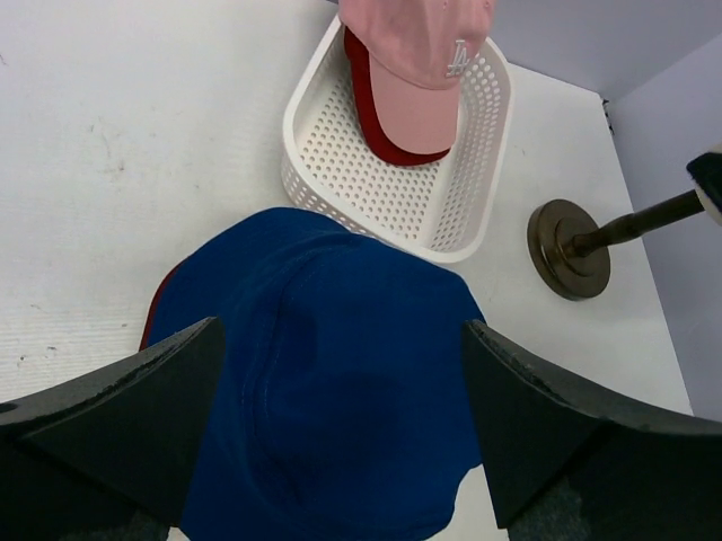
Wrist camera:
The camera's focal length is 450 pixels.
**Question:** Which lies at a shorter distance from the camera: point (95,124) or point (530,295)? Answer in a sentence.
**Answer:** I'd say point (95,124).

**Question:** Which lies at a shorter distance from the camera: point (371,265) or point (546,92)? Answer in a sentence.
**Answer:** I'd say point (371,265).

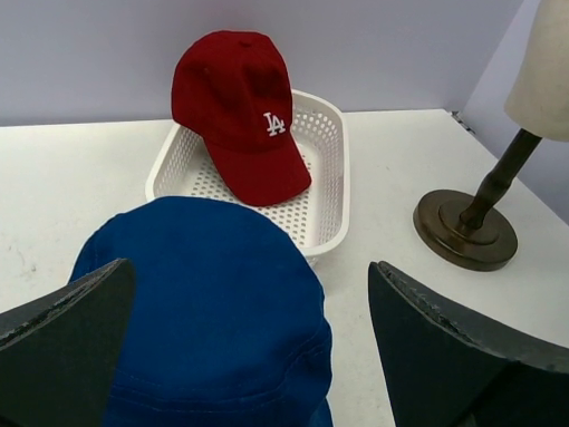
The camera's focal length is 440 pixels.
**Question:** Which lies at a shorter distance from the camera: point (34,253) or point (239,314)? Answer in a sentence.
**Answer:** I'd say point (239,314).

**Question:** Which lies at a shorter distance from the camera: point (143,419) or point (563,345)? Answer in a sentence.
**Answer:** I'd say point (143,419).

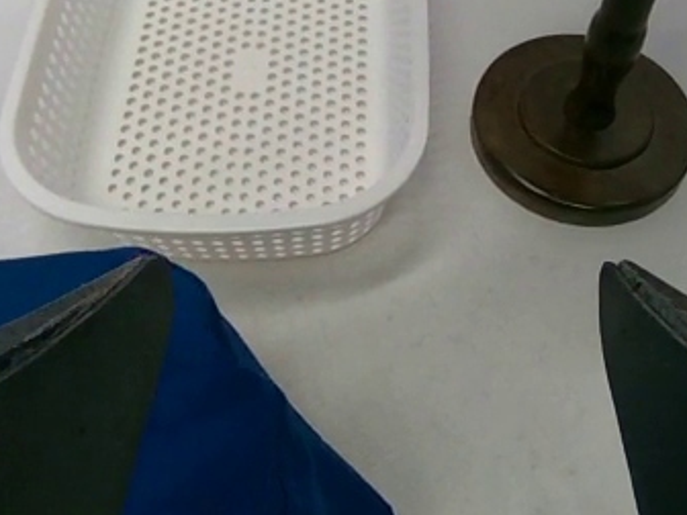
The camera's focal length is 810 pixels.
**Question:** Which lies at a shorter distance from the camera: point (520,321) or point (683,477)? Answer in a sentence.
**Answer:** I'd say point (683,477).

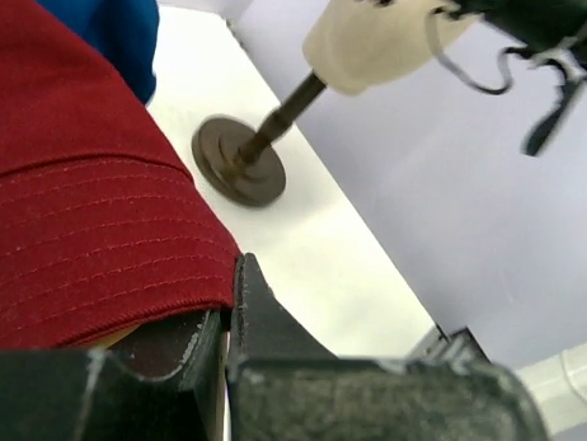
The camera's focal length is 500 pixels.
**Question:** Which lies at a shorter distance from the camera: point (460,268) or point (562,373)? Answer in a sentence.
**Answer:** I'd say point (562,373).

